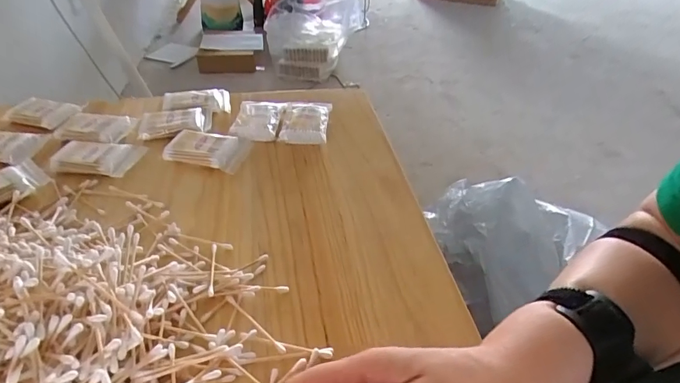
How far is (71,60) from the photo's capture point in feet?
3.52

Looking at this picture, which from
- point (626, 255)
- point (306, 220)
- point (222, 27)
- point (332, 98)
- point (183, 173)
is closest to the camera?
point (626, 255)

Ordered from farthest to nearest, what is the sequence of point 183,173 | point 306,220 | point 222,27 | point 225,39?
point 222,27 > point 225,39 > point 183,173 > point 306,220

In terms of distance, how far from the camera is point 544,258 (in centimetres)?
84.6

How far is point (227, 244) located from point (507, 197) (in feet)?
2.08

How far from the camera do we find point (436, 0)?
268.4 centimetres

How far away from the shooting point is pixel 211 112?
582mm

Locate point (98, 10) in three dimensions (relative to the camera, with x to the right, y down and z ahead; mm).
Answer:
(-573, -428, 996)

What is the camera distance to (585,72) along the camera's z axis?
5.783ft

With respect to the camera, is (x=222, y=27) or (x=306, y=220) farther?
(x=222, y=27)

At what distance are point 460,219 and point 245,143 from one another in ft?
1.66

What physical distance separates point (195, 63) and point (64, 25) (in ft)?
2.26

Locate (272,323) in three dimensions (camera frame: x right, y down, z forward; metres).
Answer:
(-0.052, 0.103, 0.329)

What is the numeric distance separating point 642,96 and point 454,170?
2.898 feet

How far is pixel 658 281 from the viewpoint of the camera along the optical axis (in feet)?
0.95

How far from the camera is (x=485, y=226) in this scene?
80.3cm

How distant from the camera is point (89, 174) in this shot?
466mm

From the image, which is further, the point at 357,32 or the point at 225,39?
the point at 357,32

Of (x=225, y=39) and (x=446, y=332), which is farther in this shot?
(x=225, y=39)

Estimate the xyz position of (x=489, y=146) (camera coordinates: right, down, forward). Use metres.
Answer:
(0.496, -0.150, 1.435)

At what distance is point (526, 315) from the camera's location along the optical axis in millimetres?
276

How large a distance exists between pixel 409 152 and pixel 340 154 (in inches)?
33.35

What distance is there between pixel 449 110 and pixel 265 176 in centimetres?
123.1
